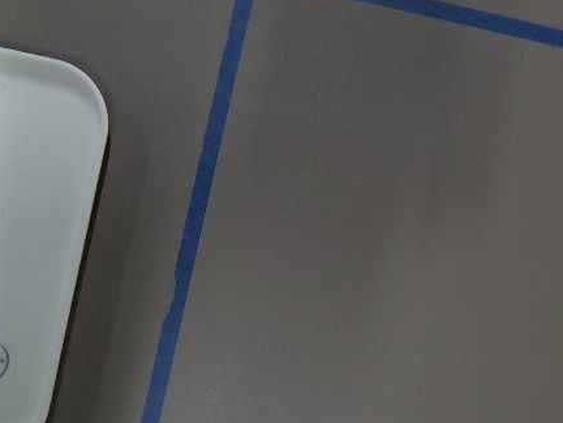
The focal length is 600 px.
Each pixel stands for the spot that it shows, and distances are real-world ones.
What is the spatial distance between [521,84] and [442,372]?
175 mm

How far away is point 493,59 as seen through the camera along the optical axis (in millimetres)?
355

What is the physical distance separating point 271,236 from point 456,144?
0.120 metres

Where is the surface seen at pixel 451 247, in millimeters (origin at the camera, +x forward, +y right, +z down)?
(351, 99, 21)

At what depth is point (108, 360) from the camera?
1.112ft

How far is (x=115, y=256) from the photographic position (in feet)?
1.119

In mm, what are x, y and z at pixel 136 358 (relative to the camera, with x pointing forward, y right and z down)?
(340, -83, 84)

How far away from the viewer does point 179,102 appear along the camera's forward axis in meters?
0.346

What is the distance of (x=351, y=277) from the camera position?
0.347 metres

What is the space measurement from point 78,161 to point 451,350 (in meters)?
0.240

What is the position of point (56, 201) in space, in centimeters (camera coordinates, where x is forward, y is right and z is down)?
(33.8, -12.6, -0.5)

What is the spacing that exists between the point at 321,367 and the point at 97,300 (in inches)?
5.27

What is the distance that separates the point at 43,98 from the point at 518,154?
0.274m

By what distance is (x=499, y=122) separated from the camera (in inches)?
13.93

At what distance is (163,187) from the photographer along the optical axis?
34.4 centimetres

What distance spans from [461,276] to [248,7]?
0.198m

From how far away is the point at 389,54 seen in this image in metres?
0.352

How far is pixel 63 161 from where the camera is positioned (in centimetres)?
33.9
